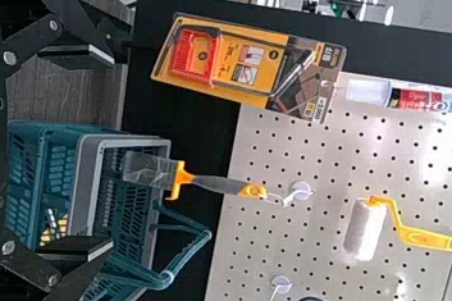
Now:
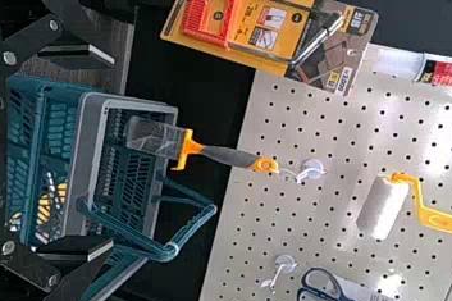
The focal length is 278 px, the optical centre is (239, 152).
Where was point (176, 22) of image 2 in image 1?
[164, 63]
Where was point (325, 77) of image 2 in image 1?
[303, 107]
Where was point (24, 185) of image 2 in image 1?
[27, 222]
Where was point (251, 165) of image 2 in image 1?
[240, 192]
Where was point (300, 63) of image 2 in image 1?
[279, 95]
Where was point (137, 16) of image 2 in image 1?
[130, 56]
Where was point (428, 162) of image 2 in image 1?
[408, 178]
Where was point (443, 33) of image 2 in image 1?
[411, 59]
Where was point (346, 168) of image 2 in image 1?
[332, 188]
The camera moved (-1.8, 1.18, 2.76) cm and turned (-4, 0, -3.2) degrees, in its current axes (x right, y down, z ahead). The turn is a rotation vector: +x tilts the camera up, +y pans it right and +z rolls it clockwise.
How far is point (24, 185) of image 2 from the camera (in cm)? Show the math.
In image 1: (27, 222)
Lens distortion: small
Corrected for the turn = (27, 222) rotated by (4, 0, 3.2) degrees = (27, 190)
Disparity in y = 190 − 185 = 5 px, too small to triangulate
Depth by eye ≈ 34.2 cm
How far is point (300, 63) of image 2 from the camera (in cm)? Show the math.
In image 1: (279, 95)
Lens distortion: small
Corrected for the turn = (279, 95) rotated by (4, 0, 3.2) degrees = (283, 77)
Disparity in x = 283 − 300 = -17 px
Pixels from centre = 283 − 239 = 44 px
Depth = (focal length × move right − pixels from centre × move ahead) ÷ disparity = (278 × (-1.8) − 44 × 2.76) ÷ (-17) = (-500.4 − 121.44) ÷ (-17) = -621.84 ÷ (-17) = 36.6 cm
